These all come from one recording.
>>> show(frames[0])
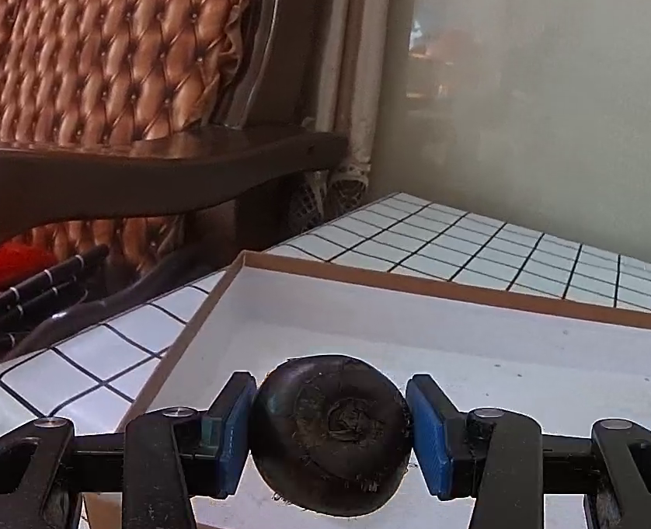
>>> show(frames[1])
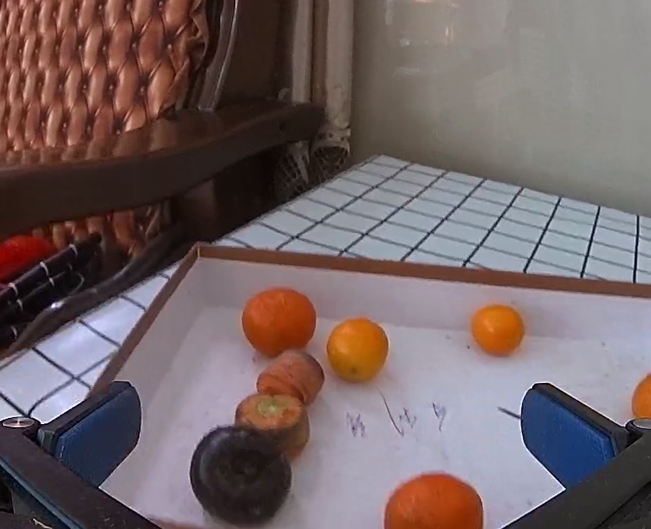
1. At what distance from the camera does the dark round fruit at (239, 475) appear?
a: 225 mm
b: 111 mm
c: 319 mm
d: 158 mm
a
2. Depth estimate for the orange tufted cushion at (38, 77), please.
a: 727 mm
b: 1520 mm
a
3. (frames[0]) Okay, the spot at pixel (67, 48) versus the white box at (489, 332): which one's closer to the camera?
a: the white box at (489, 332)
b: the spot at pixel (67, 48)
a
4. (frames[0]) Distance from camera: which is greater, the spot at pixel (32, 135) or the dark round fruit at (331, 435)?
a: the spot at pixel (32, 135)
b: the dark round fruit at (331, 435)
a
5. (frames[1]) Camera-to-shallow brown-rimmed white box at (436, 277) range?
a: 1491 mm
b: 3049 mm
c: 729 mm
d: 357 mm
d
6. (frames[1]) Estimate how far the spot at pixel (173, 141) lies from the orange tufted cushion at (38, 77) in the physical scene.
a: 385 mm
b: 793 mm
a
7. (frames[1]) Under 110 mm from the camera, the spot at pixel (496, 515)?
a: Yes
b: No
b
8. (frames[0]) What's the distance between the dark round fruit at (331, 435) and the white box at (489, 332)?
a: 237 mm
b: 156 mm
a
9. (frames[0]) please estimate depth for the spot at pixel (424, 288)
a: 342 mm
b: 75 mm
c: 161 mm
a
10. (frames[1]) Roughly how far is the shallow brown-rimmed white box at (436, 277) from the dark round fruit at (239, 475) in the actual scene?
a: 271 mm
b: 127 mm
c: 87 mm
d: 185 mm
d
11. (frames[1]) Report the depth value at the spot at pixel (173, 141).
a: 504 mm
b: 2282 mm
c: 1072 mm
a
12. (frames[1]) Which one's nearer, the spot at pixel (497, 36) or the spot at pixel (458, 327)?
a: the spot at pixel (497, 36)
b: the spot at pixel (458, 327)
b
